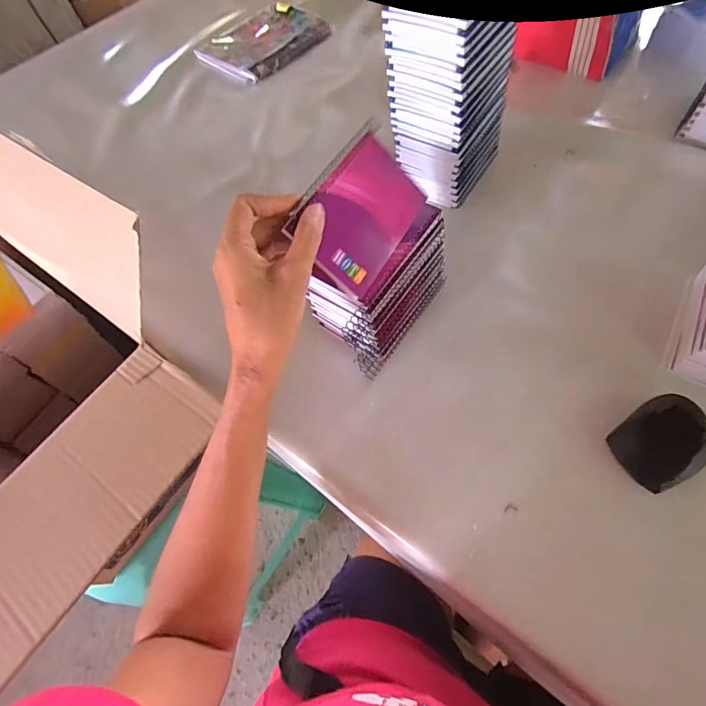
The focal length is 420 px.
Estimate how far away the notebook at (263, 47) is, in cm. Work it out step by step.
Endpoints: (194, 53), (330, 28)
Actual size ≈ 25.3 cm
Size in the image = √((330 − 194)² + (53 − 28)²) = 138 px
Depth = focal length × actual size / size in the image = 420 × 25.3 / 138 = 77.0 cm
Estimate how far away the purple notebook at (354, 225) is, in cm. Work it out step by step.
Endpoints: (402, 169), (320, 271)
Actual size ≈ 10.9 cm
Size in the image = √((402 − 320)² + (271 − 169)²) = 131 px
Depth = focal length × actual size / size in the image = 420 × 10.9 / 131 = 34.9 cm
